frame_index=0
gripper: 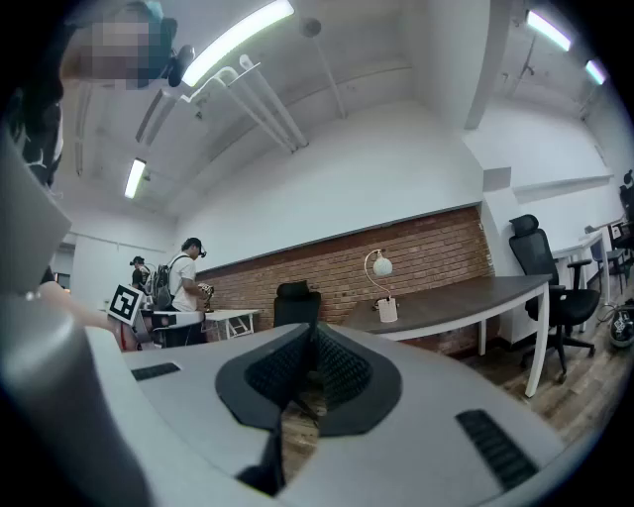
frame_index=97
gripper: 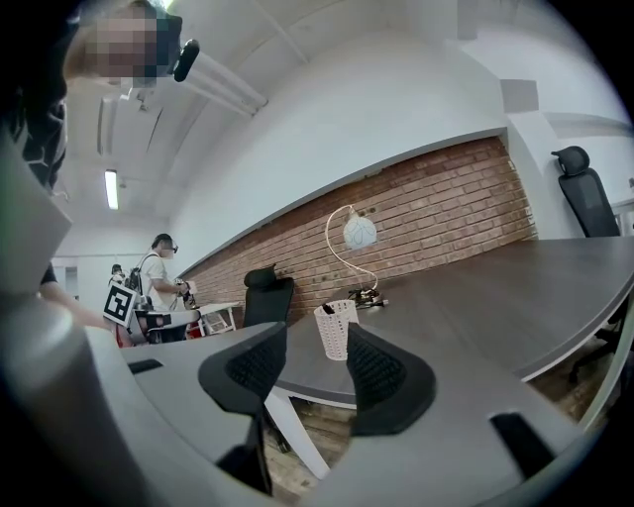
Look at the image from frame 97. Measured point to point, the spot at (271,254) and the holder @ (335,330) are 1.2 meters apart.
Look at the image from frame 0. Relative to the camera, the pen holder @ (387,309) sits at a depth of 0.6 meters.
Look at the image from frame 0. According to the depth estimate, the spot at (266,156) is 2.1 meters from the camera.
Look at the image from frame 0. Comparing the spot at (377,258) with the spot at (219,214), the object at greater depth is the spot at (219,214).
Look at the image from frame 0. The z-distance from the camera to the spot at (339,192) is 1.5 meters.
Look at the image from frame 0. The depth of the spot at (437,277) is 1.1 meters.
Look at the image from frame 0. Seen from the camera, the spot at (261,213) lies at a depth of 1.9 meters.
